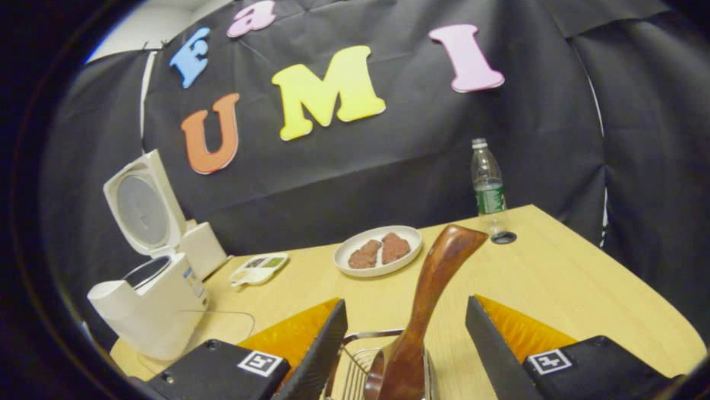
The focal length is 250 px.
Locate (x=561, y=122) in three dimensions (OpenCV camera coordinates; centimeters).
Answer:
(64.6, -30.3, 53.4)

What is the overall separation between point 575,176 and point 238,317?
106.3 centimetres

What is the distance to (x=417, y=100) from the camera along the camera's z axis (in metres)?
0.663

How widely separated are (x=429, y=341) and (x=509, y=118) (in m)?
0.711

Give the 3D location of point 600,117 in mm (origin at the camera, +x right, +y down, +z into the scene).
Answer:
(824, -352, 464)

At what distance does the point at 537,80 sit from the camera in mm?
525

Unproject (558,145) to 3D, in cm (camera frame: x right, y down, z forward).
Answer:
(63.9, -21.1, 55.9)

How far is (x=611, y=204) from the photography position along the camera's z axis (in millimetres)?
504

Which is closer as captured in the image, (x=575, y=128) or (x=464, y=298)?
(x=464, y=298)

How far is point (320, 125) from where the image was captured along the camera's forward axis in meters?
0.764

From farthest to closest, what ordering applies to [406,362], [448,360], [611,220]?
[611,220] > [448,360] > [406,362]

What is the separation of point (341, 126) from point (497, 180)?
512mm

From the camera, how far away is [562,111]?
523 millimetres

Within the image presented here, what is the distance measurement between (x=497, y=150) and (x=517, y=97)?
0.215 m

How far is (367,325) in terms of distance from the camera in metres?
0.316

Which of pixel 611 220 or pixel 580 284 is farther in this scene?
pixel 611 220

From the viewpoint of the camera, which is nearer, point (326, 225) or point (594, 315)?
point (594, 315)

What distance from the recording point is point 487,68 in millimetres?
564

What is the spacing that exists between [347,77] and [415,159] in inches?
15.20

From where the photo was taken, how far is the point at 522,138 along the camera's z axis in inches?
23.48

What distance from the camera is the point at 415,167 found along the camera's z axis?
0.712 metres

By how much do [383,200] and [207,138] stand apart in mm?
733

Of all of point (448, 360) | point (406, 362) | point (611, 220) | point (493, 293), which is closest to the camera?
point (406, 362)
